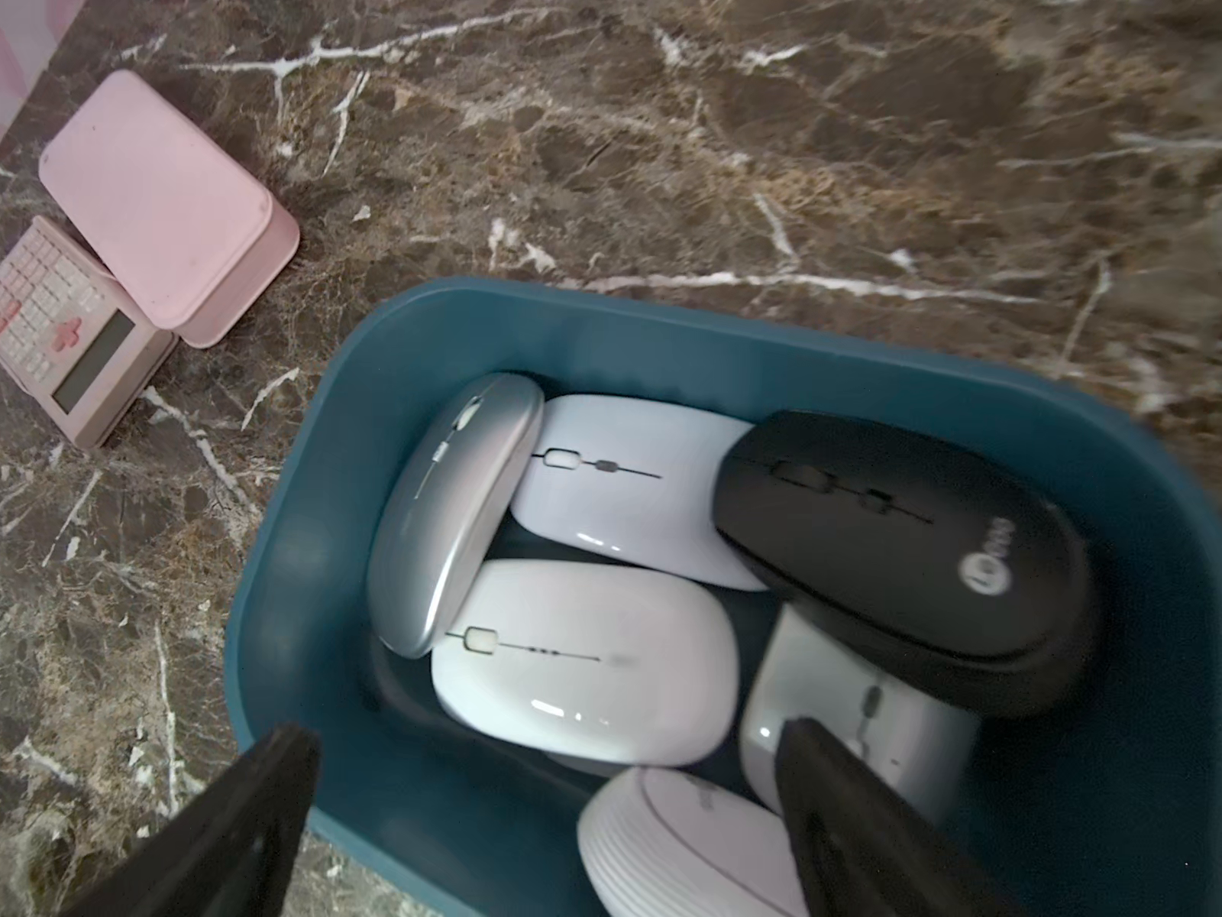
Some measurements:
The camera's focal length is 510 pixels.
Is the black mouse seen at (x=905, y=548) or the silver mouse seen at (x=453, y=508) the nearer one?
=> the black mouse
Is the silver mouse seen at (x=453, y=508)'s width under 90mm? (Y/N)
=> Y
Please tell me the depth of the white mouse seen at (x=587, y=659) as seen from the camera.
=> approx. 167mm
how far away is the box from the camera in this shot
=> approx. 173mm
